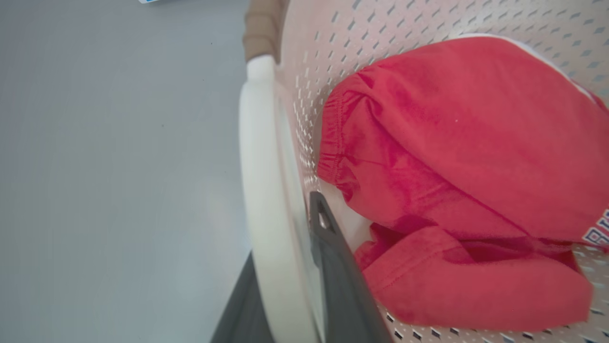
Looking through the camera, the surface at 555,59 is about 17.8 cm away.
